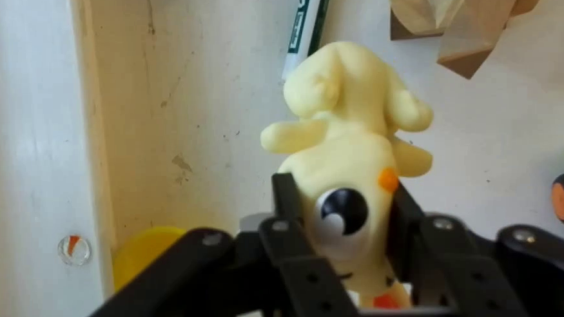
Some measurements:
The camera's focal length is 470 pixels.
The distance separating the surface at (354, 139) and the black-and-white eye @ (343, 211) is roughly 2.5 cm.
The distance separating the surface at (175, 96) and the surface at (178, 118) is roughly 1.4 cm.
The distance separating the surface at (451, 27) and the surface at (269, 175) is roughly 13.9 cm.
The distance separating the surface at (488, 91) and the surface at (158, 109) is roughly 20.5 cm.
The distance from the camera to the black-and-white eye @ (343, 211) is 14.7 cm.
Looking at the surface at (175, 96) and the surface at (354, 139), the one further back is the surface at (175, 96).
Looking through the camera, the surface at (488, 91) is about 28.3 cm away.
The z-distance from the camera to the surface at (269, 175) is 30.6 cm.
